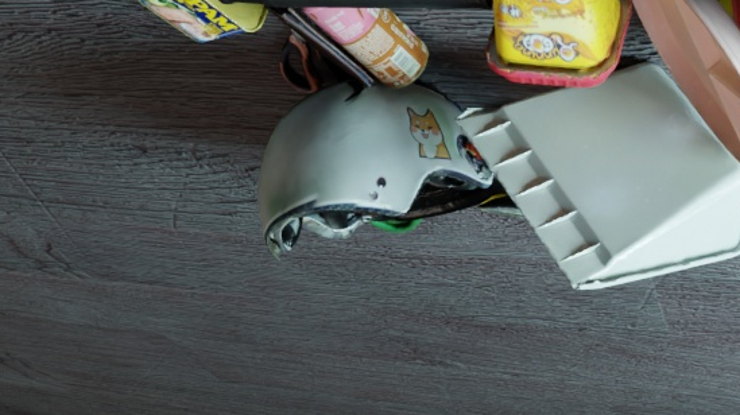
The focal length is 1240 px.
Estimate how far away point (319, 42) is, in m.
1.17
